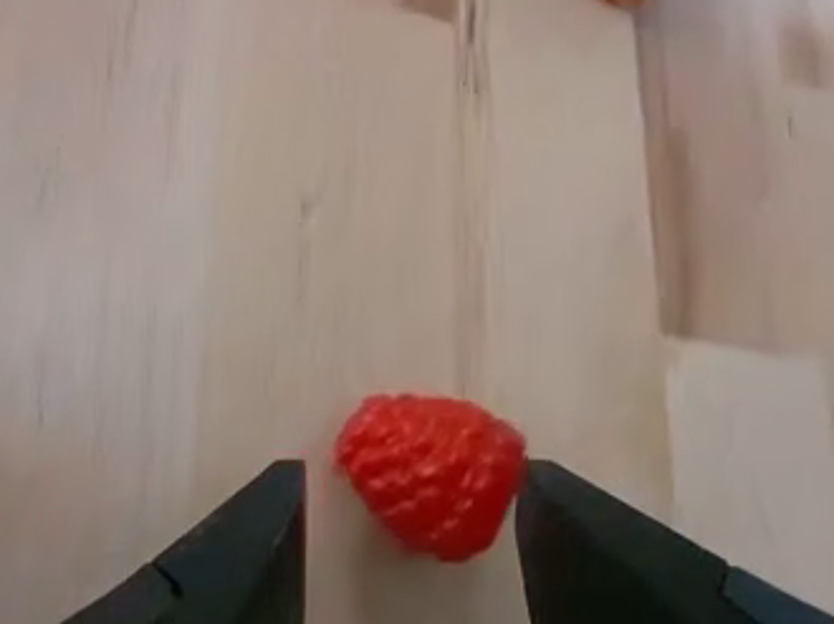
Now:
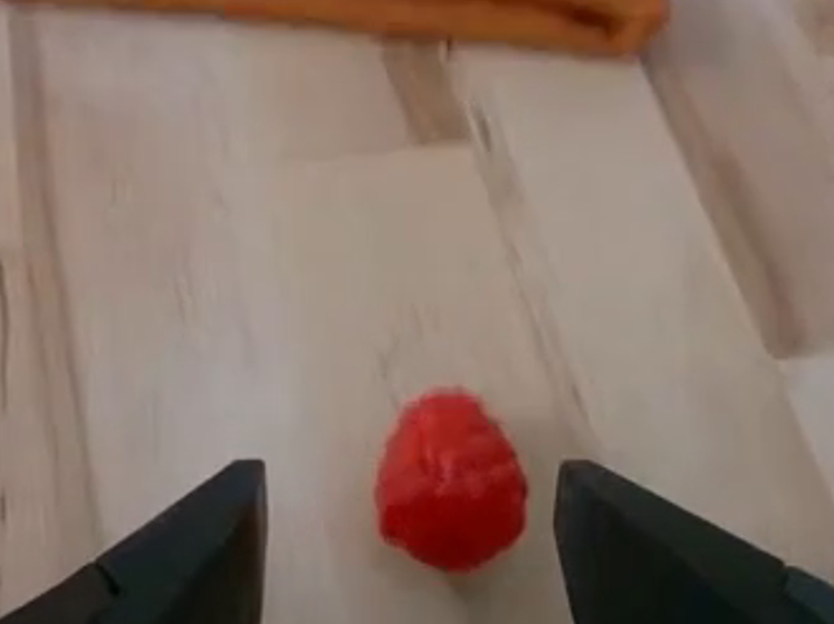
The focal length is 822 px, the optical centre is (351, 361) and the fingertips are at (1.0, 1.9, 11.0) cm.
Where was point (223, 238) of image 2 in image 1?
[177, 19]
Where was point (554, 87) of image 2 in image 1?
[549, 3]
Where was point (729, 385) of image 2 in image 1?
[621, 349]
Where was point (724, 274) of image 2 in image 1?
[646, 242]
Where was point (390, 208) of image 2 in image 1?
[357, 56]
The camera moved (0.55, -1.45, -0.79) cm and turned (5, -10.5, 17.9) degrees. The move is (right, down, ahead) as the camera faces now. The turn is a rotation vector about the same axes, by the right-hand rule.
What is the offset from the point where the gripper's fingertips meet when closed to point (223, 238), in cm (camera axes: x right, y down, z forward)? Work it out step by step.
Same point in image 1: (177, 19)
Lens distortion: small
Without the rotation = (177, 19) rotated by (-5, 10.5, -17.9) degrees = (251, 151)
Parallax in y = 151 - 238 = -87 px
Pixels from centre = 151 - 361 = -210 px
Depth = (focal length * move down - pixels from centre * move ahead) / parallax = (822 * (-1.45) - (-210) * (-0.79)) / (-87) = (-1191.9 - 165.9) / (-87) = -1357.8 / (-87) = 15.6 cm
Right of the camera = (x - centre x) * depth / focal length = (223 - 351) * 15.6 / 822 = -2.4 cm
Down from the camera = (y - centre y) * depth / focal length = (238 - 361) * 15.6 / 822 = -2.3 cm
Offset = (right, down, depth) - fingertips = (-2.4, -2.3, 15.6) - (1.0, 1.9, 11.0) = (-3.4, -4.2, 4.6) cm
If I closed now, would that point be between the fingertips? no
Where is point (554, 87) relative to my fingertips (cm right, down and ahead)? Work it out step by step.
Same point in image 1: (549, 3)
Lens distortion: small
Without the rotation = (549, 3) rotated by (-5, 10.5, -17.9) degrees = (591, 3)
Parallax in y = 3 - 87 = -84 px
Pixels from centre = 3 - 361 = -358 px
Depth = (focal length * move down - pixels from centre * move ahead) / parallax = (822 * (-1.45) - (-358) * (-0.79)) / (-84) = (-1191.9 - 282.82) / (-84) = -1474.72 / (-84) = 17.6 cm
Right of the camera = (x - centre x) * depth / focal length = (554 - 351) * 17.6 / 822 = 4.3 cm
Down from the camera = (y - centre y) * depth / focal length = (87 - 361) * 17.6 / 822 = -5.9 cm
Offset = (right, down, depth) - fingertips = (4.3, -5.9, 17.6) - (1.0, 1.9, 11.0) = (3.3, -7.8, 6.6) cm
If I closed now, would that point be between the fingertips? no
